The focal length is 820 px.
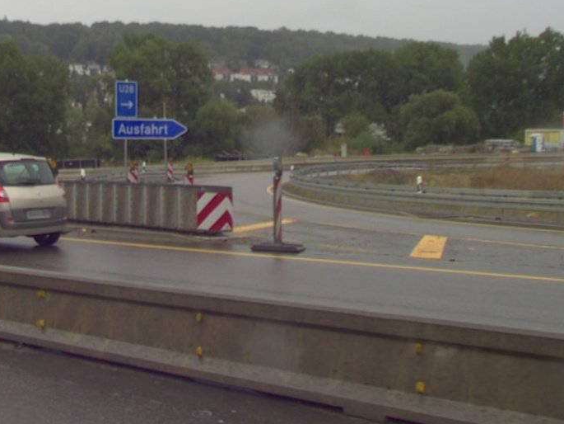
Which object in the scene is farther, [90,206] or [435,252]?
[435,252]

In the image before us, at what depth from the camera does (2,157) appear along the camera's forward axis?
12636 millimetres

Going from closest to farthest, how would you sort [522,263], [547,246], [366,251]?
1. [522,263]
2. [366,251]
3. [547,246]

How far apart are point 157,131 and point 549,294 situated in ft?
42.1

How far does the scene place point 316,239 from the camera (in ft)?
55.2

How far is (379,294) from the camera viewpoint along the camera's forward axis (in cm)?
949

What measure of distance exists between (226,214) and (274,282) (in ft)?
17.0

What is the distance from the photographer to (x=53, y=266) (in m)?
11.7

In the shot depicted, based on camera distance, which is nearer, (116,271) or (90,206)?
(116,271)

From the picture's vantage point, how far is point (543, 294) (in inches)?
384

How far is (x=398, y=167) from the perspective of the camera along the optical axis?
69253 mm

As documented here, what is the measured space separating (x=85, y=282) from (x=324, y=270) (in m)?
3.33

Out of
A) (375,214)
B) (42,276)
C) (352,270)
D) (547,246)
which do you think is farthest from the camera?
(375,214)

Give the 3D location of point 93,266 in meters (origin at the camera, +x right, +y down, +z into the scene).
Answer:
(-2.66, 0.76, 11.48)

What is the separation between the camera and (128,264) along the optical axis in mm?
11712

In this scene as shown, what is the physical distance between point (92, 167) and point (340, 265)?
209 feet

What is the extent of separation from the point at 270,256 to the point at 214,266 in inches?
63.2

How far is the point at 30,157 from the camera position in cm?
1252

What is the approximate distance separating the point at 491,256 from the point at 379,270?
8.62 feet

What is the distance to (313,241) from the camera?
52.8 ft

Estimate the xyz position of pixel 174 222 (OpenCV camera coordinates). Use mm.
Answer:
(-2057, 205, 15720)

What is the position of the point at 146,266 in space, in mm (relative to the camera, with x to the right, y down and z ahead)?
(-1917, 761, 11551)

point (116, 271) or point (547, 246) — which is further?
point (547, 246)
